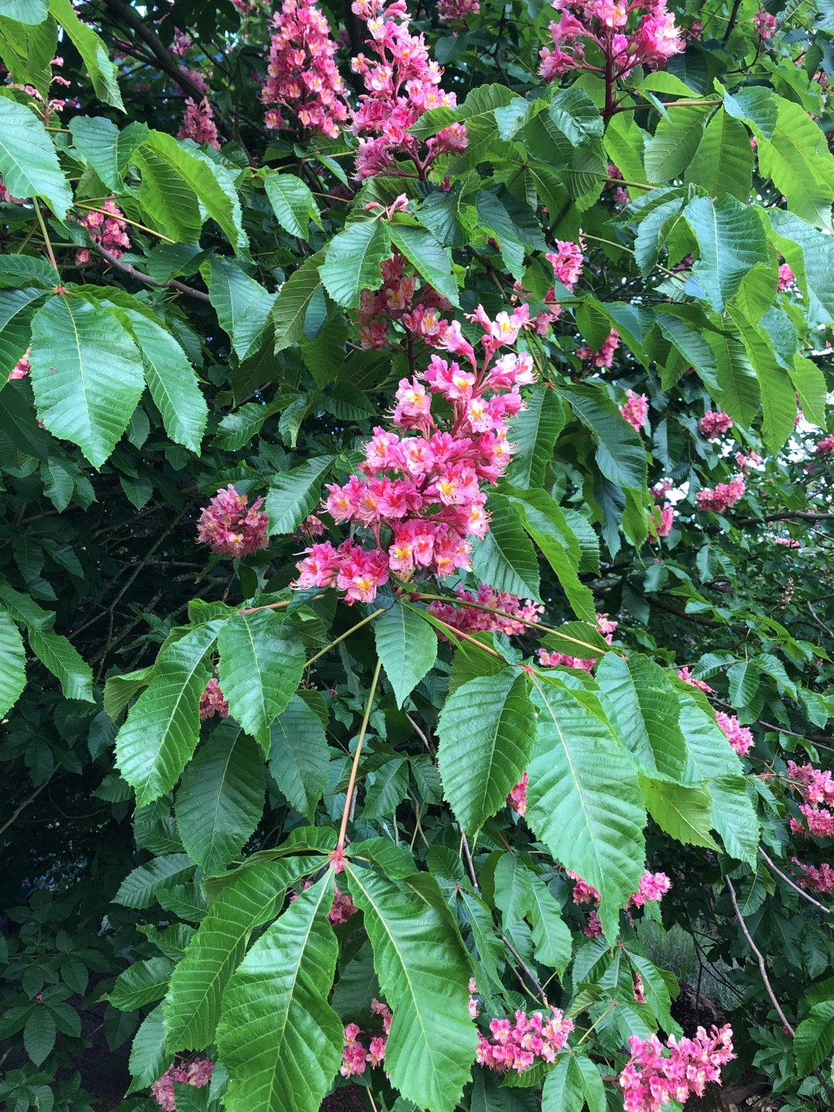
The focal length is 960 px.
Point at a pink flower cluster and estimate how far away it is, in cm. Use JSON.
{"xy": [428, 468], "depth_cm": 52.1}
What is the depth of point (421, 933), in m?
0.447
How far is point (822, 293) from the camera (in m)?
0.597
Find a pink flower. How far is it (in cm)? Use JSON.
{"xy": [232, 525], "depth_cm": 86.5}
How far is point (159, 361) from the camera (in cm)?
58.1
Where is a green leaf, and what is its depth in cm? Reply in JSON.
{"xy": [586, 801], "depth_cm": 44.2}
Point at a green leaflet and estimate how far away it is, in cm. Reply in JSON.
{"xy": [485, 744], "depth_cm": 46.0}
